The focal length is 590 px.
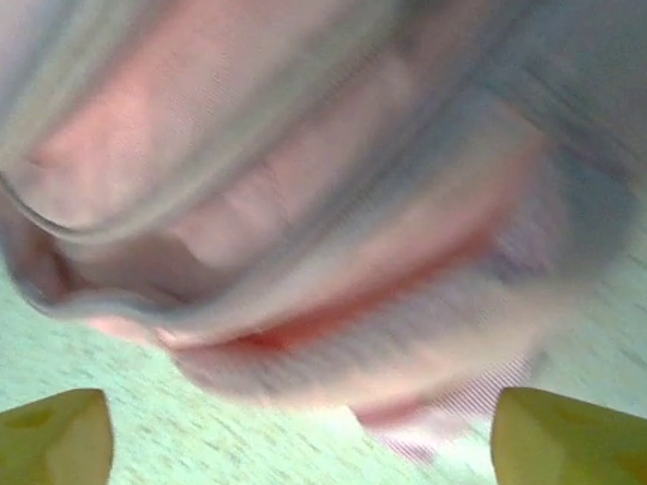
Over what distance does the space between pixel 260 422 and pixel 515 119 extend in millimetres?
178

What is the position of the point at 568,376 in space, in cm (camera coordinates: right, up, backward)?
(7.3, -3.9, -18.1)

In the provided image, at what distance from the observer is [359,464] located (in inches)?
8.86

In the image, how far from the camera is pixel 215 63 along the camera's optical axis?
0.14 m

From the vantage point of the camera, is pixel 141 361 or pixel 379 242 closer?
pixel 379 242

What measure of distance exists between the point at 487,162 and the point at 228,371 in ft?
0.31

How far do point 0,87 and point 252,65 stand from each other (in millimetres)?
88

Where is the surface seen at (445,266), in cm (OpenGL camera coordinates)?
(2.7, -0.5, -13.2)

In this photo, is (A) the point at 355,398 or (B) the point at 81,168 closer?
(A) the point at 355,398

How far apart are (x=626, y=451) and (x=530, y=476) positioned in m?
0.01

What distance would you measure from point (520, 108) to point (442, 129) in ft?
0.05

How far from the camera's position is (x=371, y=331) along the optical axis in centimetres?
14.0

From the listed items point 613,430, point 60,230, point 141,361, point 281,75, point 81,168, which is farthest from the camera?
point 141,361

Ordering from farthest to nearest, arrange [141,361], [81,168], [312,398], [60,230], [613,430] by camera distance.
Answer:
1. [141,361]
2. [60,230]
3. [81,168]
4. [312,398]
5. [613,430]

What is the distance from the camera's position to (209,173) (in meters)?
0.15

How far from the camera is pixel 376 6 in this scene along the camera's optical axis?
0.382 ft

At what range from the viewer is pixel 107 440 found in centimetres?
9.4

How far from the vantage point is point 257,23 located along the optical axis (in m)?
0.13

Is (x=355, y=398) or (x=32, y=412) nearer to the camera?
(x=32, y=412)

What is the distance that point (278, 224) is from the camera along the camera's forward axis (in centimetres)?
15.7

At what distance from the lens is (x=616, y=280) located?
0.17 m

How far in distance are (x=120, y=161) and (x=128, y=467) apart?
7.70 inches

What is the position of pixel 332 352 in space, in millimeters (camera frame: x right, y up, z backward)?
(2, -26, -146)
